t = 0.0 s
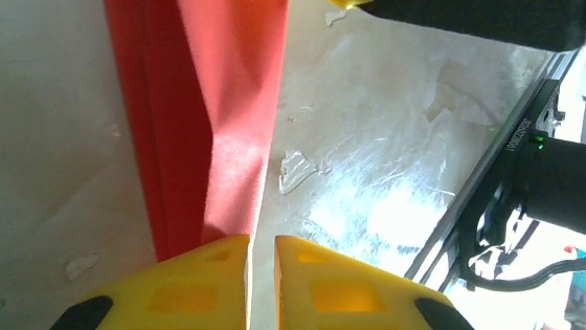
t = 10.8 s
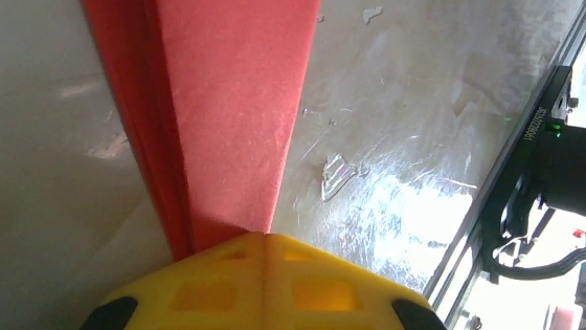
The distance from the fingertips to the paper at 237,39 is 2 inches.
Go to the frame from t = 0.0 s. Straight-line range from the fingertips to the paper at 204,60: 2 inches.
